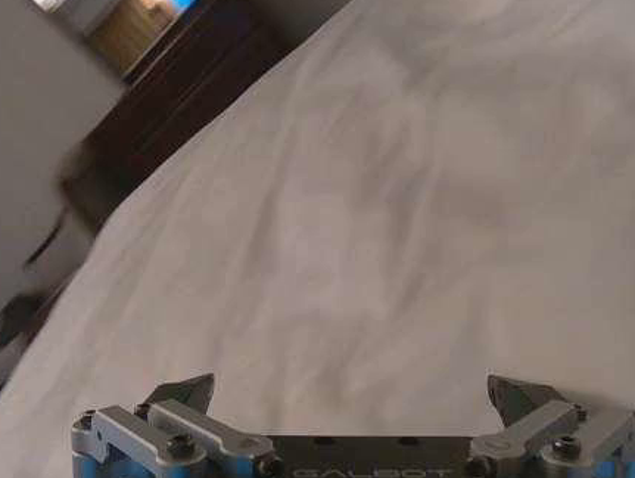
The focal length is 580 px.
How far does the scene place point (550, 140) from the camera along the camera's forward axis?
0.314 metres

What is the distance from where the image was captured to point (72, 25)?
3195 millimetres

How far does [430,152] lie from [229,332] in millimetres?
207

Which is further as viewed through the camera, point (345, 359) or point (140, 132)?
point (140, 132)

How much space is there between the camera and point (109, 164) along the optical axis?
307.2cm

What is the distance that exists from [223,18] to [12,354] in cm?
229.5

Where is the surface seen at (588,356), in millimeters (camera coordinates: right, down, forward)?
(94, 41, 198)

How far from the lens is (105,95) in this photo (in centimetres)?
338.9

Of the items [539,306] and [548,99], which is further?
[548,99]

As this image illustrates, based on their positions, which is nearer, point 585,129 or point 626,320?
point 626,320

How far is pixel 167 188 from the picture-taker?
117.9 cm

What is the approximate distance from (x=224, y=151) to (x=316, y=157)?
46.7cm

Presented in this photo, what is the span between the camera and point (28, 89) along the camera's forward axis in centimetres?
336.4

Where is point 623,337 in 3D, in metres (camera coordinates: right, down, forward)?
(0.104, 0.033, 0.193)

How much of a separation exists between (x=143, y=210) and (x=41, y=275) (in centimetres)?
306.2

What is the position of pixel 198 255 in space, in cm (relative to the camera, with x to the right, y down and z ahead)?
(-13.2, 1.9, 63.9)

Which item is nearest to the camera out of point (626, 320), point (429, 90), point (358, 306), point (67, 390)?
point (626, 320)

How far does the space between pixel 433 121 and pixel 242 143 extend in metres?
0.525

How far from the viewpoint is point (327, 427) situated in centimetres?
28.4

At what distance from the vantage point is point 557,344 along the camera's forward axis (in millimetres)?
211

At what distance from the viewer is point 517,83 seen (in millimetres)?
393

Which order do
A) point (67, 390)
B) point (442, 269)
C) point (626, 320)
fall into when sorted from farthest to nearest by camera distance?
point (67, 390) → point (442, 269) → point (626, 320)

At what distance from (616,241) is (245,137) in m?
0.769
